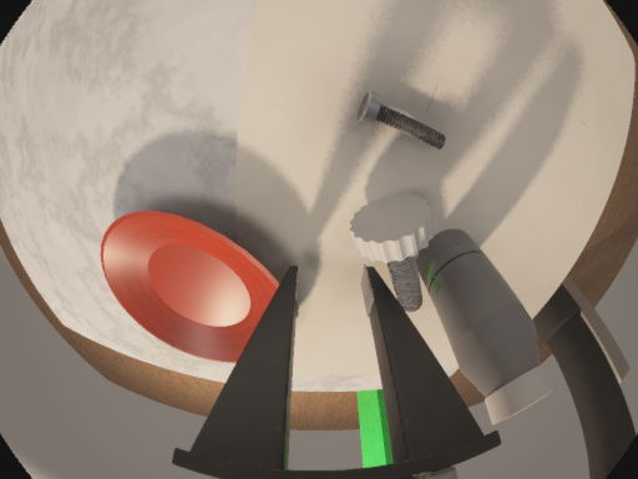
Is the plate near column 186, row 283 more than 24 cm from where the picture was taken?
No
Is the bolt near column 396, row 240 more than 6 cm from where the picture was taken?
Yes
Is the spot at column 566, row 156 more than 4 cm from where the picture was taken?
Yes
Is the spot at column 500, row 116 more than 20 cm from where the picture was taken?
No
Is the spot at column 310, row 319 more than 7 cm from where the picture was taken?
Yes
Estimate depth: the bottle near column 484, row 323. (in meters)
Estimated at 0.075 m.
